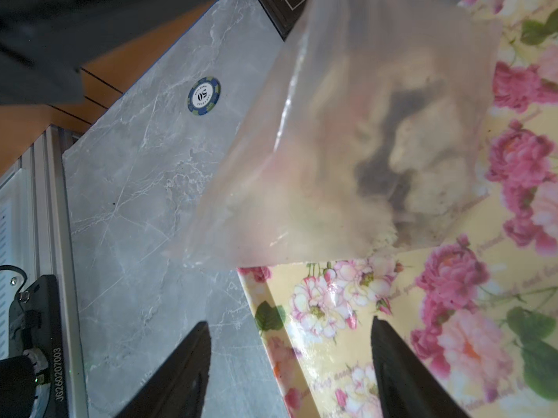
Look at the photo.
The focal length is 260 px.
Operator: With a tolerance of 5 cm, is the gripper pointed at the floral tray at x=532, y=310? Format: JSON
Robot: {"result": false}
